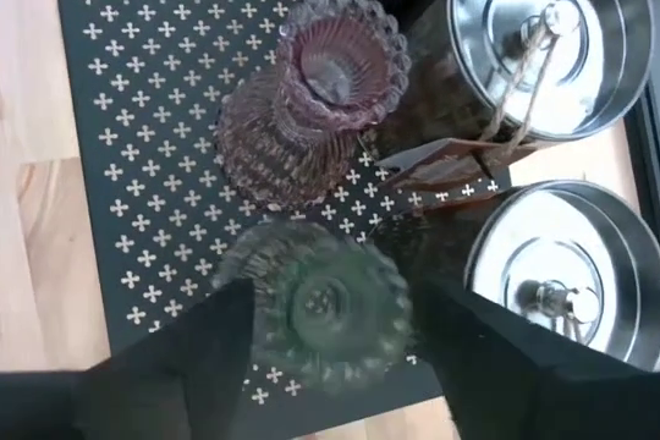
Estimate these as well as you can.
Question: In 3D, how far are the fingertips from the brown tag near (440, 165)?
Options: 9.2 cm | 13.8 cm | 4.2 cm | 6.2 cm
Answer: 6.2 cm

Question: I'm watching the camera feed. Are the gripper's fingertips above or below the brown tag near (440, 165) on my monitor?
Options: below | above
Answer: below

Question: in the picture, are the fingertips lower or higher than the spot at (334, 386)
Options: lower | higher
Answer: higher

